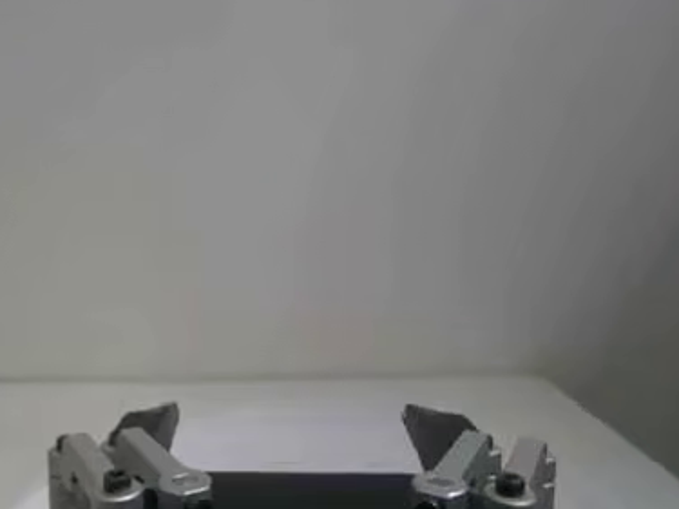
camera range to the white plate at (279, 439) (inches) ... 16.4
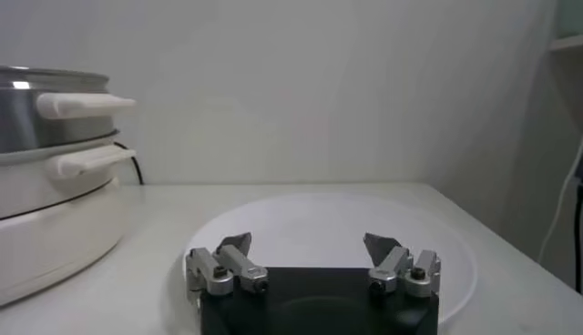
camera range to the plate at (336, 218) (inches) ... 17.8
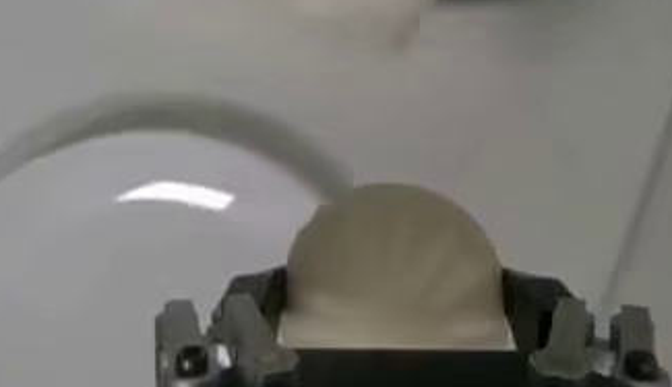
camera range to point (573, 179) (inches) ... 20.7
